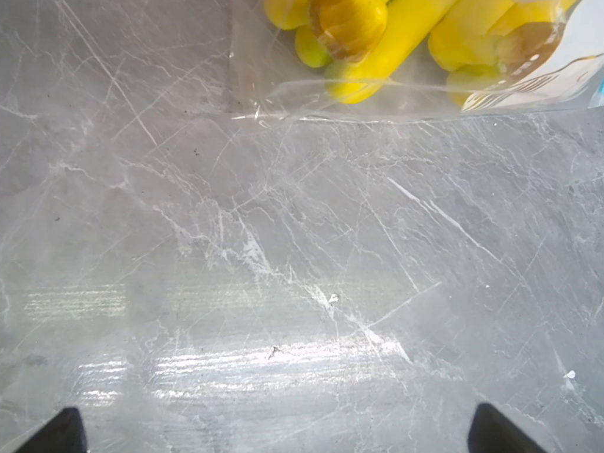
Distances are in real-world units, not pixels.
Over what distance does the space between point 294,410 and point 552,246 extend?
0.837ft

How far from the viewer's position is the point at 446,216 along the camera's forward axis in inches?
12.41

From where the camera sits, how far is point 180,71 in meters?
0.238

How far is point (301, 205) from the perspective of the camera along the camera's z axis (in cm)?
27.4

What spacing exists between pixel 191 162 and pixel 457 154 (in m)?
0.203

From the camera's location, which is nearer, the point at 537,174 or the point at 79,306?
the point at 79,306

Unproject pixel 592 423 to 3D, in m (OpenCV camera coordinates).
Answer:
(0.270, 0.171, 0.396)

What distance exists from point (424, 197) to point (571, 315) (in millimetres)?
188

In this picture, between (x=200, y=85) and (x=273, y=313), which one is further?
(x=273, y=313)

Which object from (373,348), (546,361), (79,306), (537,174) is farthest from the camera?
(546,361)

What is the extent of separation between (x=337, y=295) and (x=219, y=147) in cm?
12.9

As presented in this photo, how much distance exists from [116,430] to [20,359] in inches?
2.80

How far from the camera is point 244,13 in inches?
9.70

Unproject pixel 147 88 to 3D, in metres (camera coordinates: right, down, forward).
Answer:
(-0.095, -0.079, 0.233)

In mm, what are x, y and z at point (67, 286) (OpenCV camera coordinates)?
(-141, 33, 231)

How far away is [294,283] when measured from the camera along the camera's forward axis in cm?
27.9

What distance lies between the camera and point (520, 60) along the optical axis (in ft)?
0.618

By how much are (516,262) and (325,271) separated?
0.173 metres

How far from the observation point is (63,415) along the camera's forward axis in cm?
8.6

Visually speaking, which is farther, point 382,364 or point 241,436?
point 382,364

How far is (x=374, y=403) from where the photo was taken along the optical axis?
0.312 meters

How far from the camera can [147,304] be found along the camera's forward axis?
24.8 cm

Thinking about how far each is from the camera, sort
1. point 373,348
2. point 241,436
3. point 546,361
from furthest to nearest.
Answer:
point 546,361, point 373,348, point 241,436
